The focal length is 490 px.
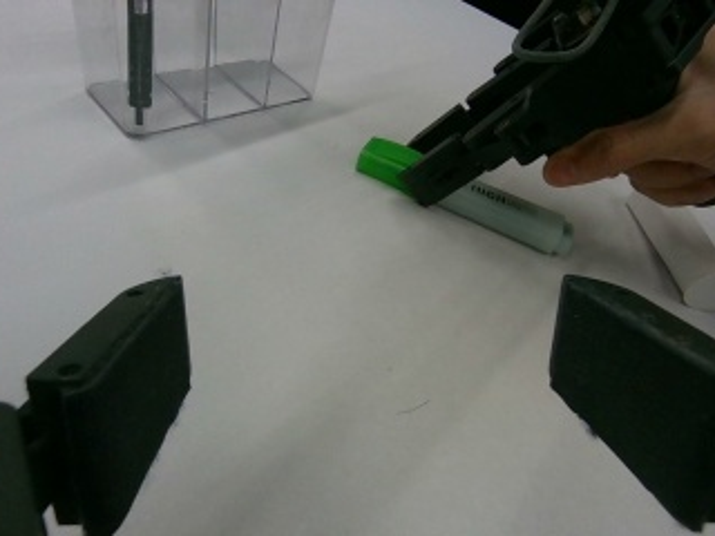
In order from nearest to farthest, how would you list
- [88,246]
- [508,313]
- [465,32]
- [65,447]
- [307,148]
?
[65,447], [88,246], [508,313], [307,148], [465,32]

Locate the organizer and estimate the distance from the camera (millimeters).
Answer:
(204,56), 239 millimeters

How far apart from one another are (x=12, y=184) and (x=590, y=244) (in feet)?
0.969

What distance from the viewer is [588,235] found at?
11.38 inches

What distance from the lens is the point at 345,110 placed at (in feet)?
1.058

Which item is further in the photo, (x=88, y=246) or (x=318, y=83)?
(x=318, y=83)

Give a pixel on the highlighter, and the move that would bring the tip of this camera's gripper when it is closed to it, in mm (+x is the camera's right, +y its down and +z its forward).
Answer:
(468, 199), offset (55, -44, 148)

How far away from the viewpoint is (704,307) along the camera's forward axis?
26.1 centimetres

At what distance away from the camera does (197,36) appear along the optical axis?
0.229 meters

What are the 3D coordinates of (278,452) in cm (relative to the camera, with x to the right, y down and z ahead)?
(-2.6, 5.9, 15.4)

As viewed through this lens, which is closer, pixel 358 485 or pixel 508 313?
pixel 358 485

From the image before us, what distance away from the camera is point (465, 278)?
0.774 feet

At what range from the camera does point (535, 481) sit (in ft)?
0.559

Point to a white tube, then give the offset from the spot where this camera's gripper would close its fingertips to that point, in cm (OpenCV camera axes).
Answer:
(684,257), offset (17.0, -1.3, 15.1)

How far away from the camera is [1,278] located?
0.170 metres

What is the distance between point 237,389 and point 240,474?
1.14 inches

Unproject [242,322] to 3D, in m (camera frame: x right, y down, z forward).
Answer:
(-0.044, 0.021, 0.185)

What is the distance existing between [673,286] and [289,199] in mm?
215

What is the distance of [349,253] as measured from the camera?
8.92 inches

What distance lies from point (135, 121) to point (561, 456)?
0.244 meters
